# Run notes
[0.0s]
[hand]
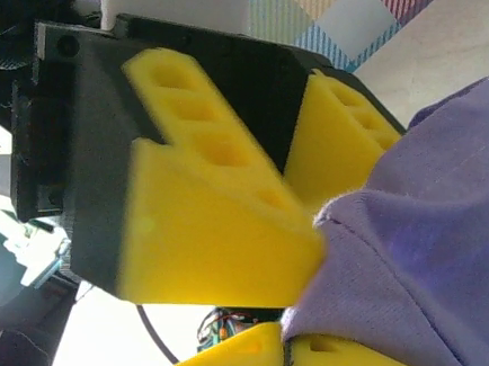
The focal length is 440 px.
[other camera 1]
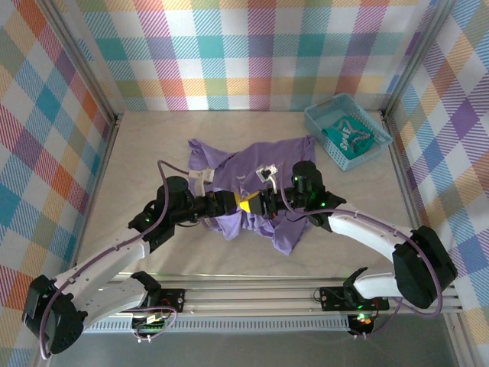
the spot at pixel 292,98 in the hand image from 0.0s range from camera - 144 millimetres
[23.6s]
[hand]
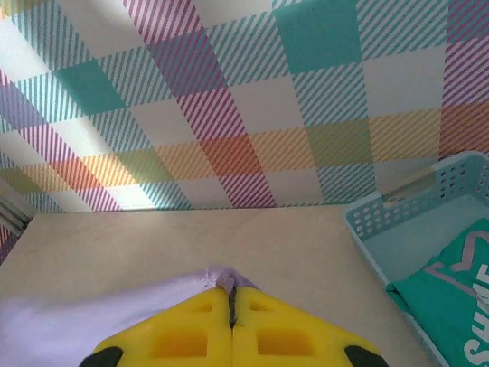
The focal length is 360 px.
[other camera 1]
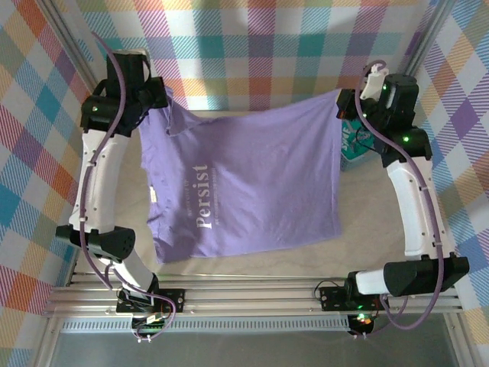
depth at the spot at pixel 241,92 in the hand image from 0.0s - 148 millimetres
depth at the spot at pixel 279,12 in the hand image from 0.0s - 615 millimetres
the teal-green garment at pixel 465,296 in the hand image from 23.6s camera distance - 401 millimetres
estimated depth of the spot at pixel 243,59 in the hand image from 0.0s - 143 millimetres
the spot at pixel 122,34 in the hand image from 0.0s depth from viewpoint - 123 millimetres
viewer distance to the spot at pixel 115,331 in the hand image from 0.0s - 734 millimetres
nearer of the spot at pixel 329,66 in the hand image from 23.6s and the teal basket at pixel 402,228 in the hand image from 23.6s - the spot at pixel 329,66 in the hand image from 23.6s
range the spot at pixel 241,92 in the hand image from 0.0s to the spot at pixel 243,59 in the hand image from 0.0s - 11 millimetres
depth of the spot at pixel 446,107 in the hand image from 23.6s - 456 millimetres
